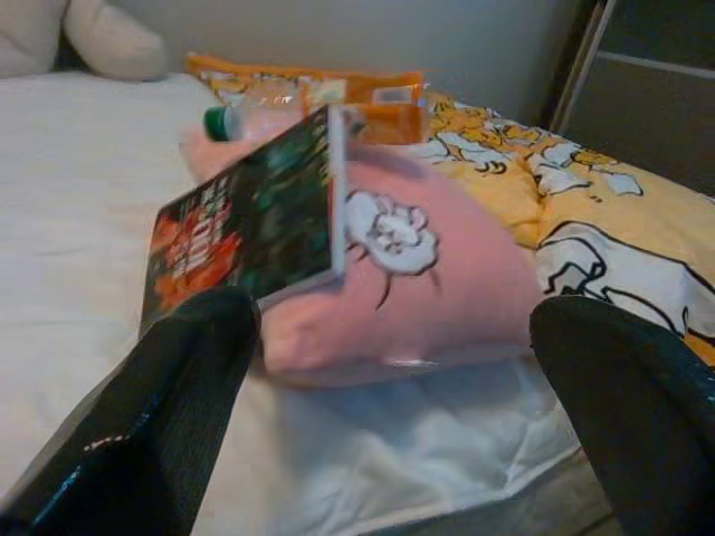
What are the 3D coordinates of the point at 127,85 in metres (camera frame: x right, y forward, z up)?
(-0.485, 0.958, 0.388)

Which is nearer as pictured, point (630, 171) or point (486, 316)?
point (486, 316)

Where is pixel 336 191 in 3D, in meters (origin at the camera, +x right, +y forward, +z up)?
(-0.014, 0.291, 0.049)

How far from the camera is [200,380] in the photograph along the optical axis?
0.232 ft

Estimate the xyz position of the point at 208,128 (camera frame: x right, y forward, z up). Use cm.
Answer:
(-12.1, 36.9, 11.4)

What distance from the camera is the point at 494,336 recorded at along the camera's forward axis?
1.080 ft

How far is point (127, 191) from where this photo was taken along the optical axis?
56.2 cm

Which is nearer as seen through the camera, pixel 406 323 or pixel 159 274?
pixel 406 323

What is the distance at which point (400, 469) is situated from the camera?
32.1 cm

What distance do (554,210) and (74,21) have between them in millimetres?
1023

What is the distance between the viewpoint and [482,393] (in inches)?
15.41

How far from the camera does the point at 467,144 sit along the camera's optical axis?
3.032 feet

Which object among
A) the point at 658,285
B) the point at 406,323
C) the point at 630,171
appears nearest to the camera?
the point at 406,323

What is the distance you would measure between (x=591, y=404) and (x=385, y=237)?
22.8cm

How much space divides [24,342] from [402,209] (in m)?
0.294

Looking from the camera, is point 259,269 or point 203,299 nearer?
point 203,299

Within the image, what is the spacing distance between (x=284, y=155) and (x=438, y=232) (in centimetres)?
12.6

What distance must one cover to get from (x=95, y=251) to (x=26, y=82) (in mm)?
669

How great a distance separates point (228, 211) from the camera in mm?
351

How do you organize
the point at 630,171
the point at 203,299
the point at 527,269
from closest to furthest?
the point at 203,299 → the point at 527,269 → the point at 630,171

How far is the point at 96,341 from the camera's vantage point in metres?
0.345

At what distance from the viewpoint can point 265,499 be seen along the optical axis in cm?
28.8

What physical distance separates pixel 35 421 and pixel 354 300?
216 millimetres
